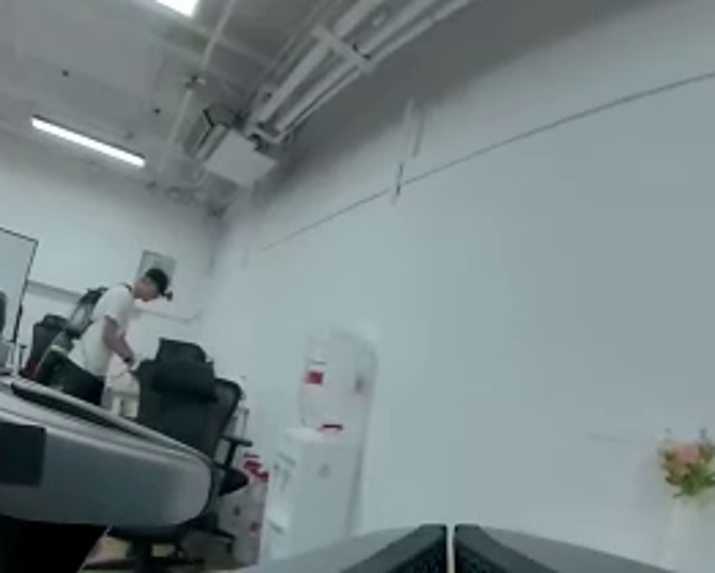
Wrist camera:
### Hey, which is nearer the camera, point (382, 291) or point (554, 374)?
point (554, 374)

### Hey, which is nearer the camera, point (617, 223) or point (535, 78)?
point (617, 223)

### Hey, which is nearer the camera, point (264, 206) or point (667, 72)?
point (667, 72)

